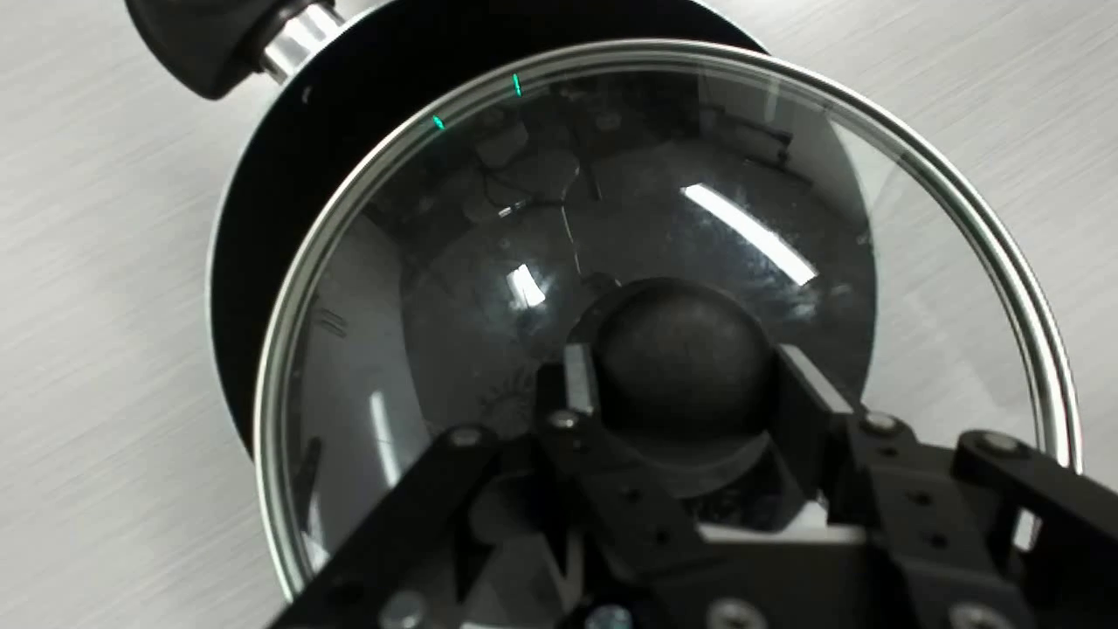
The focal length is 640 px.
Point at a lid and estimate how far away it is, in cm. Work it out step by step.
Location: (631, 164)
Endpoints: (268, 348), (1000, 226)
Apparent size = √((1000 − 268)² + (348 − 226)²) = 742 px
Physical size ≈ 23.1 cm
Depth = focal length × physical size ÷ apparent size = 640 × 23.1 ÷ 742 = 19.9 cm
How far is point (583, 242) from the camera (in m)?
0.215
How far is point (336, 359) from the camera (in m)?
0.209
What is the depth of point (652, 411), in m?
0.152
